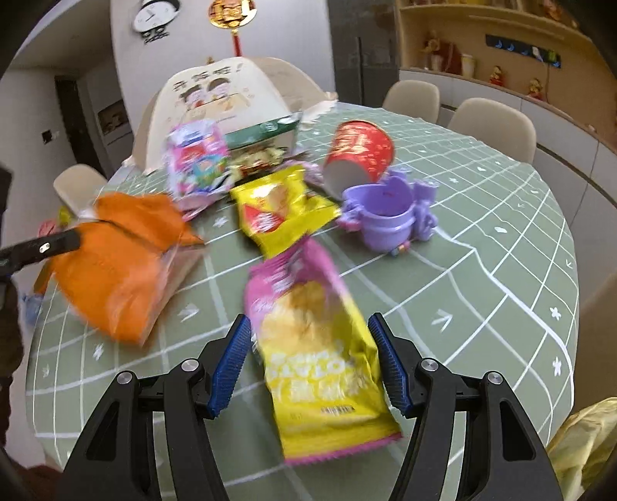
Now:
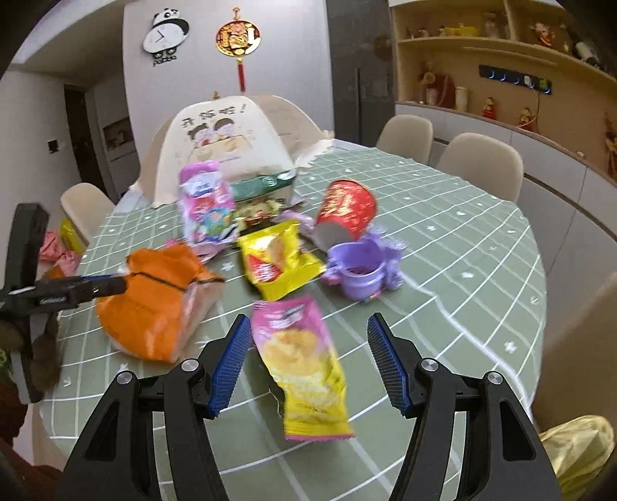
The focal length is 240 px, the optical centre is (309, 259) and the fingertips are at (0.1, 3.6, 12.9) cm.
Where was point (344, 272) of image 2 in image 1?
[365, 213]
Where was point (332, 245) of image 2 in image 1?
[347, 187]
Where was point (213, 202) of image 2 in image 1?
[204, 151]
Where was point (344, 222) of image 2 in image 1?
[360, 161]
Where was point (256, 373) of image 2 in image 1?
[253, 364]
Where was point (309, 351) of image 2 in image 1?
[323, 313]
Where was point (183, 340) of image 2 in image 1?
[158, 311]
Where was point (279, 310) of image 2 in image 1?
[282, 266]
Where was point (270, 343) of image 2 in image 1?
[270, 316]
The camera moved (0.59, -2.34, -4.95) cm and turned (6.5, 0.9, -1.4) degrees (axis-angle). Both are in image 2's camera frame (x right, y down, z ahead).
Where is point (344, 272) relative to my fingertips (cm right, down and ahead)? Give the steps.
Match in image 1: (365, 213)
Lens distortion: small
Without the rotation = (365, 213) rotated by (-6.5, -0.9, 1.4) degrees = (361, 242)
Disparity in y = 242 - 272 = -30 px
Pixels from centre = 242 - 259 = -17 px
Depth = (focal length * move down - pixels from centre * move ahead) / disparity = (240 * (-2.34) - (-17) * (-4.95)) / (-30) = (-561.6 - 84.15) / (-30) = -645.75 / (-30) = 21.5 cm
Right of the camera = (x - centre x) * depth / focal length = (344 - 309) * 21.5 / 240 = 3.1 cm
Down from the camera = (y - centre y) * depth / focal length = (272 - 259) * 21.5 / 240 = 1.2 cm
Offset = (right, down, depth) - fingertips = (3.1, 1.2, 21.5) - (0.1, 3.6, 12.9) = (3.0, -2.4, 8.6) cm
Between the fingers? no
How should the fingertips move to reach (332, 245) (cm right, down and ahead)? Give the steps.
Match in image 1: (347, 187)
Lens distortion: small
Without the rotation = (347, 187) rotated by (-6.5, -0.9, 1.4) degrees = (344, 217)
Disparity in y = 217 - 245 = -28 px
Pixels from centre = 217 - 259 = -42 px
Depth = (focal length * move down - pixels from centre * move ahead) / disparity = (240 * (-2.34) - (-42) * (-4.95)) / (-28) = (-561.6 - 207.9) / (-28) = -769.5 / (-28) = 27.5 cm
Right of the camera = (x - centre x) * depth / focal length = (332 - 309) * 27.5 / 240 = 2.6 cm
Down from the camera = (y - centre y) * depth / focal length = (245 - 259) * 27.5 / 240 = -1.6 cm
Offset = (right, down, depth) - fingertips = (2.6, -1.6, 27.5) - (0.1, 3.6, 12.9) = (2.5, -5.2, 14.6) cm
Between the fingers? no
